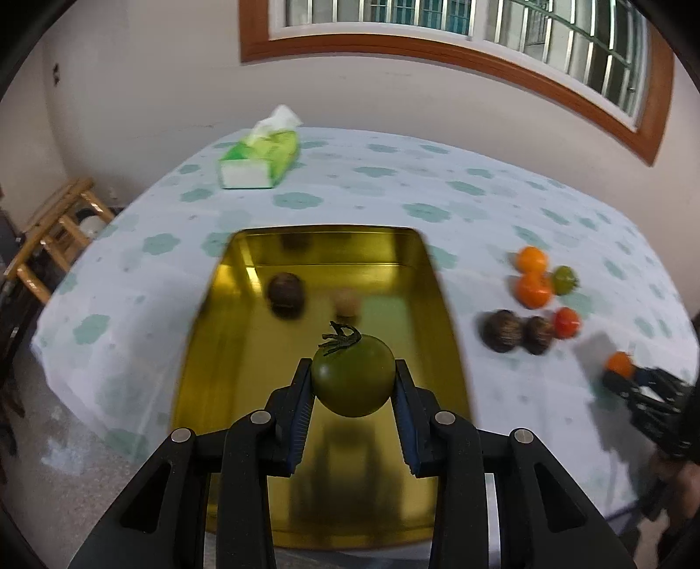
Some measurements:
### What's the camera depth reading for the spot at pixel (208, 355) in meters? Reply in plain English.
About 0.177 m from the camera.

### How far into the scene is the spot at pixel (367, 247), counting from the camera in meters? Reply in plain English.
The spot at pixel (367, 247) sits about 0.249 m away.

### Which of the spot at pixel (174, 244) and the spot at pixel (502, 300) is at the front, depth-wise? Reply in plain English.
That's the spot at pixel (502, 300).

